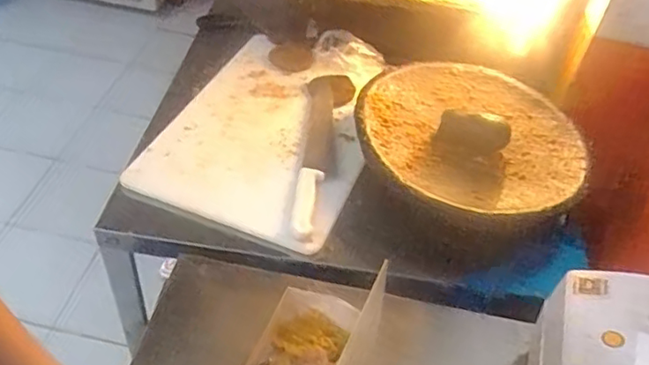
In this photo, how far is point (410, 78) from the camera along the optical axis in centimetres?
95.3

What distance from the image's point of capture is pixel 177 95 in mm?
952

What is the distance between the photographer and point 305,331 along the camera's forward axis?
0.669m

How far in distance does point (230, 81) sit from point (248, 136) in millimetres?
130

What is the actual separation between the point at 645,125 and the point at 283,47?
63.5cm

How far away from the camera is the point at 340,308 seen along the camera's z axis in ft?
2.206

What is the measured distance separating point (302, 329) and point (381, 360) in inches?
3.86

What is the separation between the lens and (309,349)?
0.648 m

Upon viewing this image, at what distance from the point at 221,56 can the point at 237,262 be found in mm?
433

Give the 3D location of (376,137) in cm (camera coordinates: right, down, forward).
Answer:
(7.4, -6.4, 85.8)

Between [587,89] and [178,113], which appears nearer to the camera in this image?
[178,113]

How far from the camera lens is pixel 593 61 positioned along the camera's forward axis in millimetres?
994

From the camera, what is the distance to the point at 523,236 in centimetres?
77.0

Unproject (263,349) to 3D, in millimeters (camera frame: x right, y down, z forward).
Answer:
(-68, 185, 663)

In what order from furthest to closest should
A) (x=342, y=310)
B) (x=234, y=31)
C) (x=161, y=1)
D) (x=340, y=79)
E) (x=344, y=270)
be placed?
(x=161, y=1), (x=234, y=31), (x=340, y=79), (x=344, y=270), (x=342, y=310)

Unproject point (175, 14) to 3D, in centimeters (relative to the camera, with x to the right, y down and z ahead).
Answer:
(-63.6, -71.9, 256.7)

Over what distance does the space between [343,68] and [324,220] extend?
320 millimetres

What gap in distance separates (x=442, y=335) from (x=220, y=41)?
0.663 meters

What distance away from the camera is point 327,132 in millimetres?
920

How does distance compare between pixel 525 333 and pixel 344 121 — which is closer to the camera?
pixel 525 333

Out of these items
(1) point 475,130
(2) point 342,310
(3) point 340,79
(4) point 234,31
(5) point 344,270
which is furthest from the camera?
(4) point 234,31

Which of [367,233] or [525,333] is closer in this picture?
[525,333]

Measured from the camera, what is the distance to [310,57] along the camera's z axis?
3.437 feet
